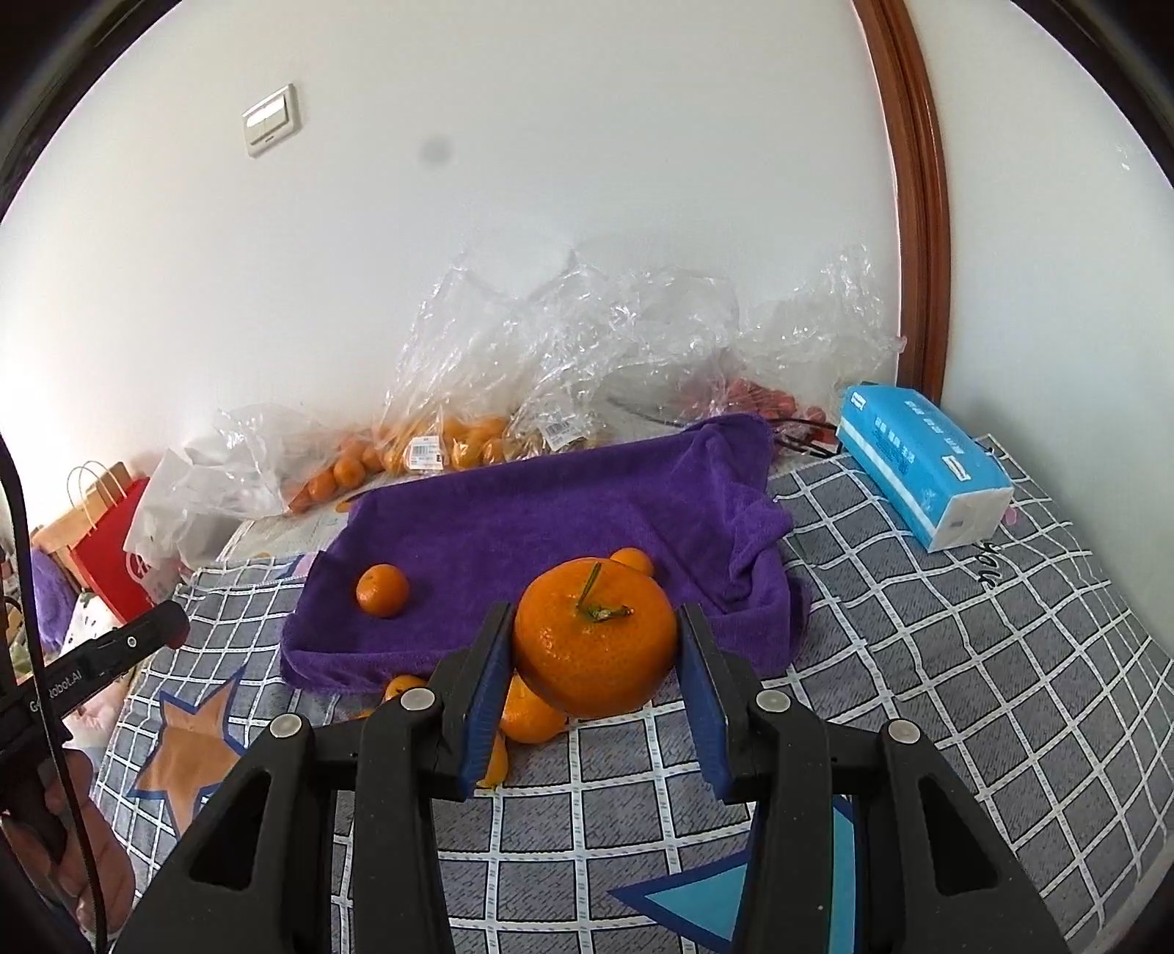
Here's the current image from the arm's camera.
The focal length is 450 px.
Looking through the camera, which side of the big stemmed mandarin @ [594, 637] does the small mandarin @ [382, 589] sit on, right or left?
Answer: left
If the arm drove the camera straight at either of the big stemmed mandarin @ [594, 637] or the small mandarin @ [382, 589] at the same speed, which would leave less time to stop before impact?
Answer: the big stemmed mandarin
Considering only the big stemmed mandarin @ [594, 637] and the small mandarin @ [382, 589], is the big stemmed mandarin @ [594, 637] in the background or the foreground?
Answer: the foreground
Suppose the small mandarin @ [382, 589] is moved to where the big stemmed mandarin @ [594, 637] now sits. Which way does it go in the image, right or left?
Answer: right
